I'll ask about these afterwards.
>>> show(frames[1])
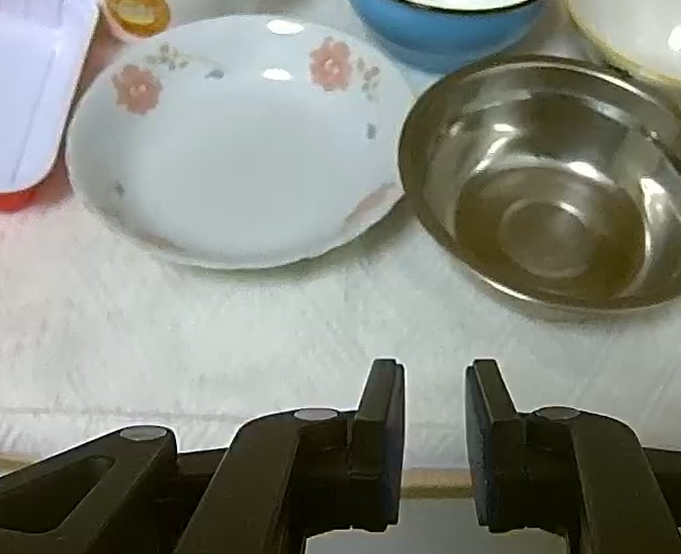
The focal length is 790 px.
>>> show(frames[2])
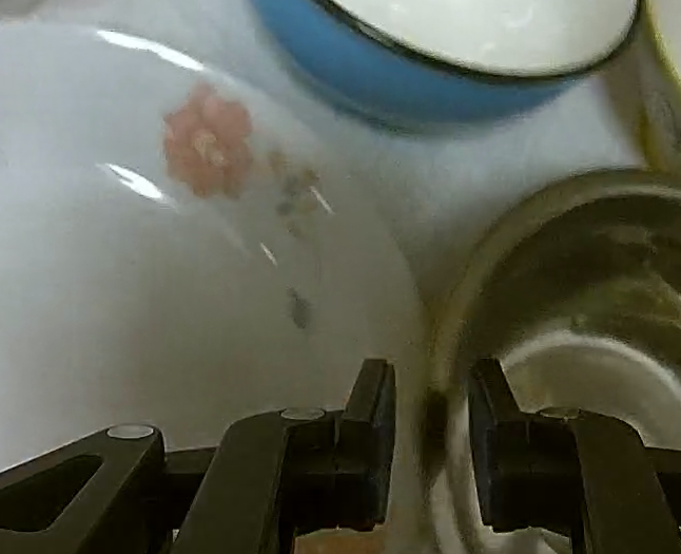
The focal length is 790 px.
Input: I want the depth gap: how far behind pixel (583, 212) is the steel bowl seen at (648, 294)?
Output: 3.7 centimeters
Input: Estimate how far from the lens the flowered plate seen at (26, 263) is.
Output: 20.4 centimeters
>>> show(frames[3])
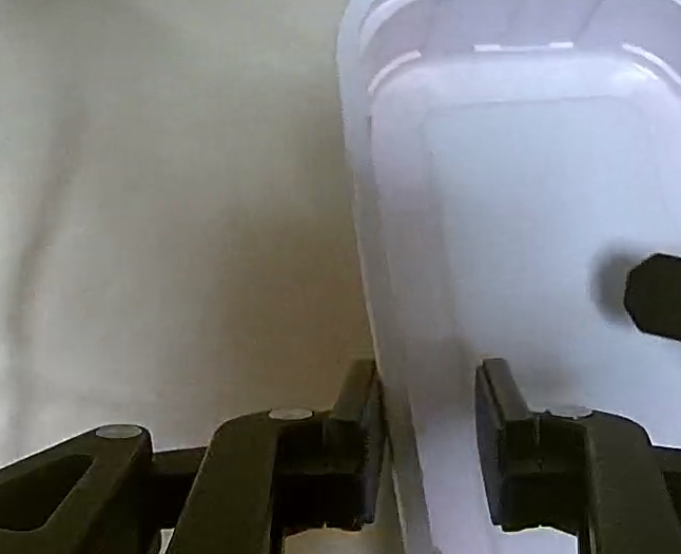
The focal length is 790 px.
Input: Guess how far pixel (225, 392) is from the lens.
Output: 35.9 centimeters
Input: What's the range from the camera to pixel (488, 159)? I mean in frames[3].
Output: 20.2 centimeters
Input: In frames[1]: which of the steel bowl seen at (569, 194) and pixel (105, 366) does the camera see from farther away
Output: the steel bowl seen at (569, 194)
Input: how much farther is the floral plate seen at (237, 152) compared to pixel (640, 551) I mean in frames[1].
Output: 37.3 centimeters
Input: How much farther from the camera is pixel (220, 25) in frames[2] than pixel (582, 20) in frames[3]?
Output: 7.8 centimeters
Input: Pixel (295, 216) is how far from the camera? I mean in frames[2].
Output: 22.2 centimeters
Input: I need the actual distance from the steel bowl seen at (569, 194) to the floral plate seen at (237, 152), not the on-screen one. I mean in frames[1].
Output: 18.9 centimeters
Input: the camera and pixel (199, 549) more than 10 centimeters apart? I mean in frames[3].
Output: no
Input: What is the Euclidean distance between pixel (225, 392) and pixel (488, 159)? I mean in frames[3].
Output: 20.0 centimeters
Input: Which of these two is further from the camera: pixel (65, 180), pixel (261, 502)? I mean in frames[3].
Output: pixel (65, 180)
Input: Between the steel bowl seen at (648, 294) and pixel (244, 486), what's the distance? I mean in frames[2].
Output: 19.0 centimeters
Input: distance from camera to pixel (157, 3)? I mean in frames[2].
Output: 26.4 centimeters
